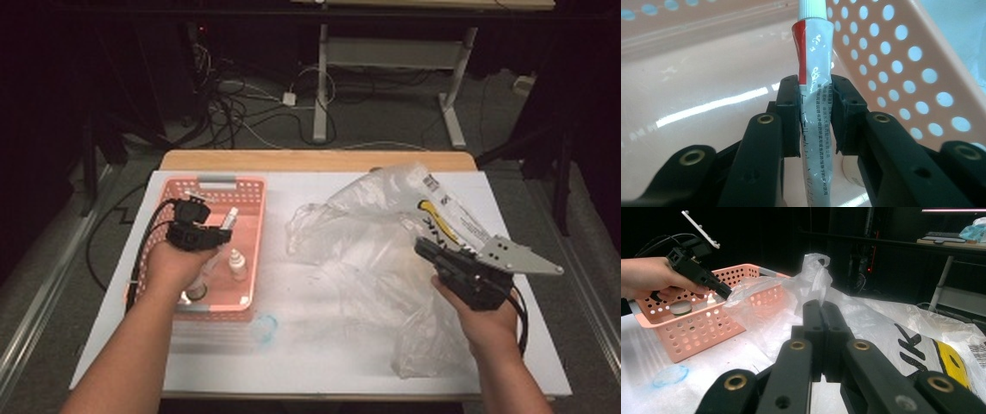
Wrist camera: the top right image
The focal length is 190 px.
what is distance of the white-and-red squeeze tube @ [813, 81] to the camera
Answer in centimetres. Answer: 9.2 cm
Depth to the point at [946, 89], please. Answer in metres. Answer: 0.099 m
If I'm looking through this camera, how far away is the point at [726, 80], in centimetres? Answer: 15.5 cm
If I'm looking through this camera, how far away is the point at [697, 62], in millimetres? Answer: 156 mm
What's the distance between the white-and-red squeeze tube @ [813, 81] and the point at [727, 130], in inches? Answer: 3.5 in
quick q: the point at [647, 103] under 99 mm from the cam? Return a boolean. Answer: False
